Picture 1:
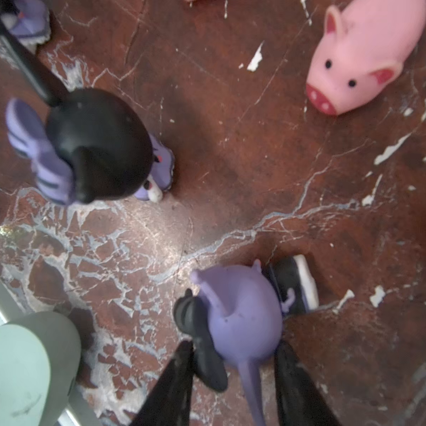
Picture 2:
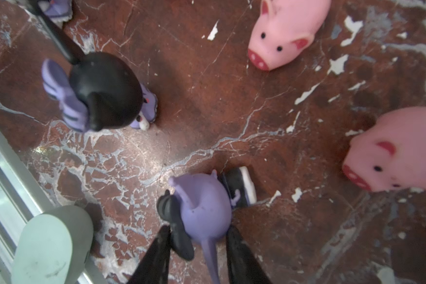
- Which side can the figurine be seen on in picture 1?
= right
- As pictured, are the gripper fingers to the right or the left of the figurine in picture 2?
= left
